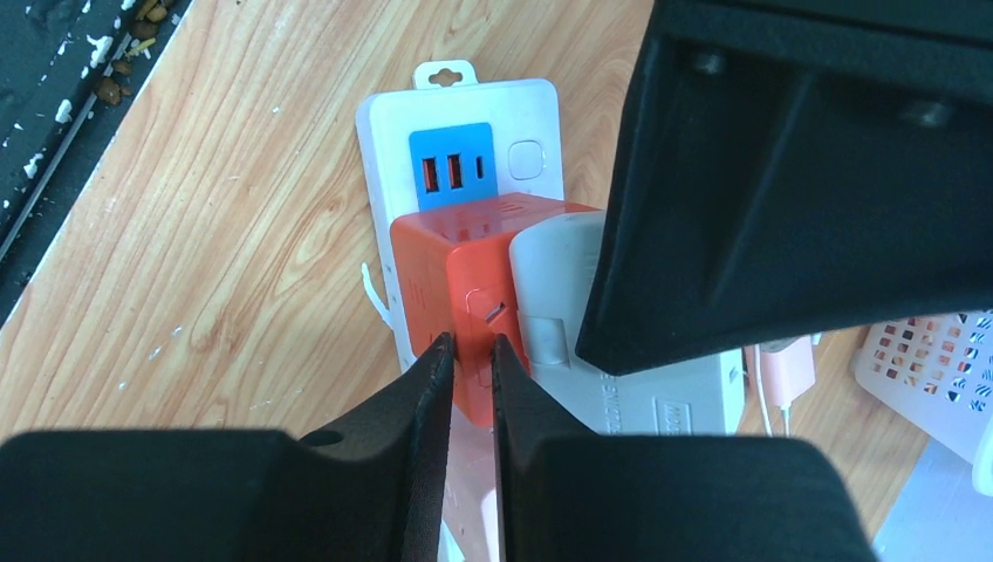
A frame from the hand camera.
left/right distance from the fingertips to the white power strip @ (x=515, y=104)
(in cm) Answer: 1.5 right
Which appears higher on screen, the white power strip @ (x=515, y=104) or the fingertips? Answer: the white power strip @ (x=515, y=104)
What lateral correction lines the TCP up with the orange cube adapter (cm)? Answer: 0.5 left
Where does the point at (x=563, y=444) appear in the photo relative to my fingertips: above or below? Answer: below
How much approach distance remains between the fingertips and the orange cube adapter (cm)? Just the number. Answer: 2.1
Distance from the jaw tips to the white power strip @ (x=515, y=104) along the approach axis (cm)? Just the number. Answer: 9.5
